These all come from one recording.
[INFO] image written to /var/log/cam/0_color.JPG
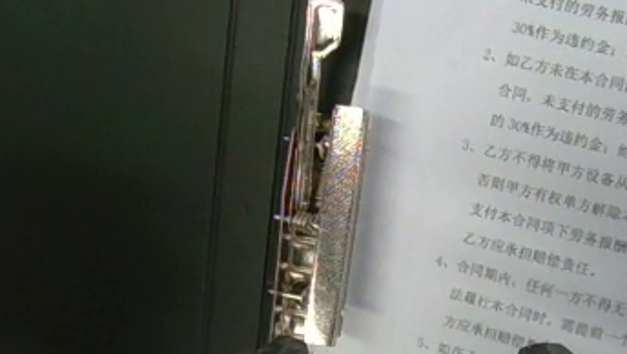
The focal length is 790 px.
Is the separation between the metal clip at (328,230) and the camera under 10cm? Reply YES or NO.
NO.
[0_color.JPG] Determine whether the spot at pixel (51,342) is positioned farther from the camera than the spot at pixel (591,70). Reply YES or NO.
YES.
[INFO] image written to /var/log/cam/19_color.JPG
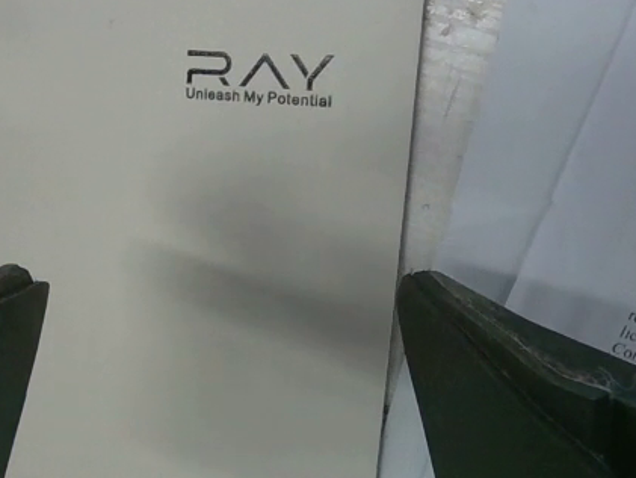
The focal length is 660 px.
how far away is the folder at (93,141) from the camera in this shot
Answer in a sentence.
The folder at (93,141) is at a depth of 19.8cm.
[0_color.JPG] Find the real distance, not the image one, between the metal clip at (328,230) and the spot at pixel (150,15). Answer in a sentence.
The direct distance between the metal clip at (328,230) and the spot at pixel (150,15) works out to 8.9cm.
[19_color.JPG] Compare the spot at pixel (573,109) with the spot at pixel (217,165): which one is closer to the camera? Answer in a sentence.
Of the two, the spot at pixel (573,109) and the spot at pixel (217,165), the one nearest the camera is the spot at pixel (573,109).
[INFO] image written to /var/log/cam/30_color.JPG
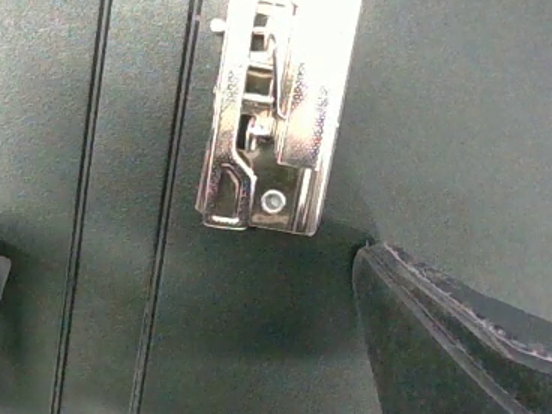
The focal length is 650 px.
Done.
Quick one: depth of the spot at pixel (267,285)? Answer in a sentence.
The spot at pixel (267,285) lies at roughly 15.6cm from the camera.
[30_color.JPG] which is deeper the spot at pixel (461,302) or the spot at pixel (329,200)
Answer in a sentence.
Between the spot at pixel (329,200) and the spot at pixel (461,302), the one that lies farther from the camera is the spot at pixel (329,200).
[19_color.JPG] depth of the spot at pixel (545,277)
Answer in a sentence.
The depth of the spot at pixel (545,277) is 16.7cm.
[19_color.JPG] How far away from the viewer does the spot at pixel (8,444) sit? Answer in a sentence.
The spot at pixel (8,444) appears at a camera distance of 12.6cm.
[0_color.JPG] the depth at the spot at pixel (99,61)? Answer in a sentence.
The spot at pixel (99,61) has a depth from the camera of 27.3cm.
